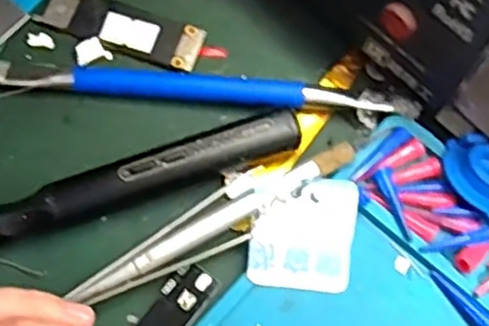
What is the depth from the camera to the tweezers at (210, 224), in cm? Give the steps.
Opposite edges: (84, 303), (351, 145)
Actual span parallel to the image plane ~ 11.3 cm
Span in pixels = sqrt((351 - 84)**2 + (303 - 145)**2) = 310 px
Focal length ~ 720 px
Distance from the camera = focal length * actual span / span in pixels = 720 * 11.3 / 310 = 26.2 cm
